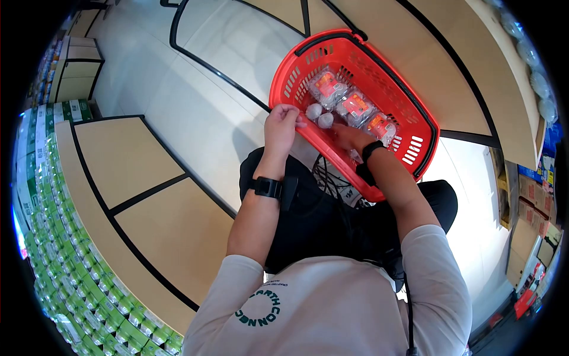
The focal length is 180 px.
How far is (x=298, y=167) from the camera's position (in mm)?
477

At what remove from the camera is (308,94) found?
67.3 centimetres

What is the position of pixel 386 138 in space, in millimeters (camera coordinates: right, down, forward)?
(339, -160, 565)

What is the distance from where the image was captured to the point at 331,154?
453 mm

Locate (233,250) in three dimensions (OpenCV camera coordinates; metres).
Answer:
(-0.119, 0.139, 0.352)

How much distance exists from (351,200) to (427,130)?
489 mm

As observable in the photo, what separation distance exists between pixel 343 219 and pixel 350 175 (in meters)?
0.130

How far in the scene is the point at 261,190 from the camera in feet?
1.153

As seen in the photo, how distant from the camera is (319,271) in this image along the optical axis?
312 mm

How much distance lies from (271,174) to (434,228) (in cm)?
32.4

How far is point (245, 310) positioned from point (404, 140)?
0.659 meters

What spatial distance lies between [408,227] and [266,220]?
27.6 cm

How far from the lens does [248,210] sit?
0.354 m

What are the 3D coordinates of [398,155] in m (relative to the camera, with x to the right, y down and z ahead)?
(0.374, -0.100, 0.544)

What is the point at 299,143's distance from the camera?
0.792 metres

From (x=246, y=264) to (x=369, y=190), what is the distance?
36.5 cm

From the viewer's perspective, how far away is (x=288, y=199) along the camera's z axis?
0.353m

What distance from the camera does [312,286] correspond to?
0.277 metres
